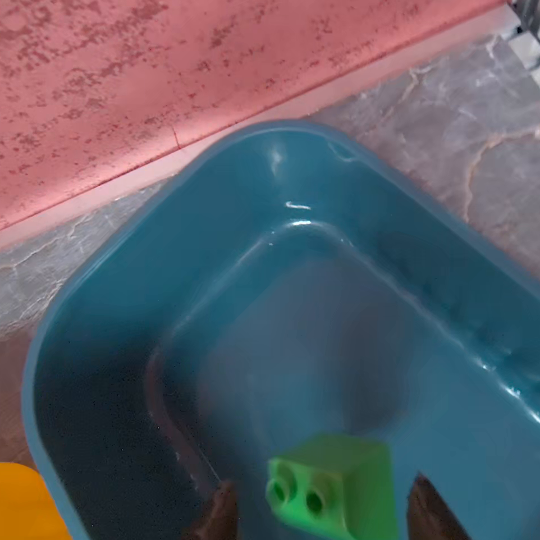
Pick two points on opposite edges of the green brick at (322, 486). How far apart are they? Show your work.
Physical span ≈ 4.3 cm
Edges: (269, 476), (394, 501)
Apparent span = sqrt((394 - 269)^2 + (501 - 476)^2) = 127 px
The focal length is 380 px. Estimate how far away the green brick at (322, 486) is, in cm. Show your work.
Depth = focal length * physical span / apparent span = 380 * 4.3 / 127 = 12.9 cm
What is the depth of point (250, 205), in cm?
18.9
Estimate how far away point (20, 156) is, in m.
0.239
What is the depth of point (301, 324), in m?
0.197
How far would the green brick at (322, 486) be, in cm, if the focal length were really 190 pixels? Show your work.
Depth = focal length * physical span / apparent span = 190 * 4.3 / 127 = 6.4 cm
